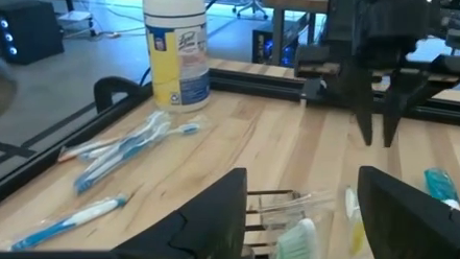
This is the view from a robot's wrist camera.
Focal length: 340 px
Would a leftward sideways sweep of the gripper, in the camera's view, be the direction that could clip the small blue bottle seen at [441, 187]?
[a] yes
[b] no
[b] no

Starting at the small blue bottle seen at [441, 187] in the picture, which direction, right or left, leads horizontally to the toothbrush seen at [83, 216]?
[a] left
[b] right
[a] left

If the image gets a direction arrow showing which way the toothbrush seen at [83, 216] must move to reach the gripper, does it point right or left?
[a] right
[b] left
[a] right

